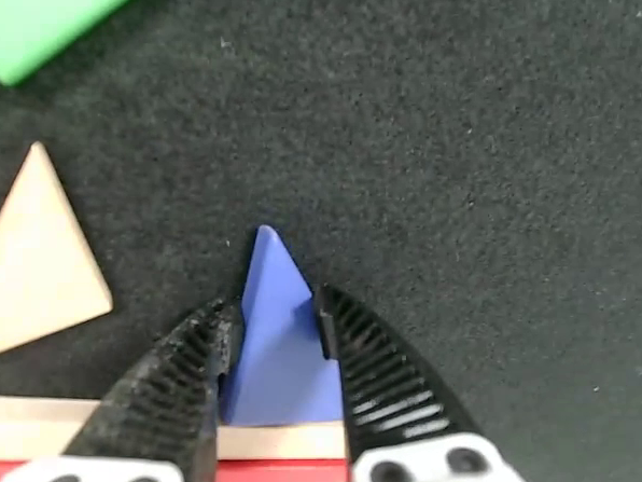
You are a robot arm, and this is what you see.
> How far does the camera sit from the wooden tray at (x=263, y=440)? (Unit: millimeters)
135 millimeters
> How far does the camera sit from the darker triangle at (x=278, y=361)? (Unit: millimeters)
126 millimeters
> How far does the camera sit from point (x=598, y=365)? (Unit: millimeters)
194 millimeters
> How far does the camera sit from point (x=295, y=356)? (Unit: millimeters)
128 millimeters
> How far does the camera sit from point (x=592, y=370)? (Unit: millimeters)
194 millimeters
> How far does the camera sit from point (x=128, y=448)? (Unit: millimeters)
81 millimeters
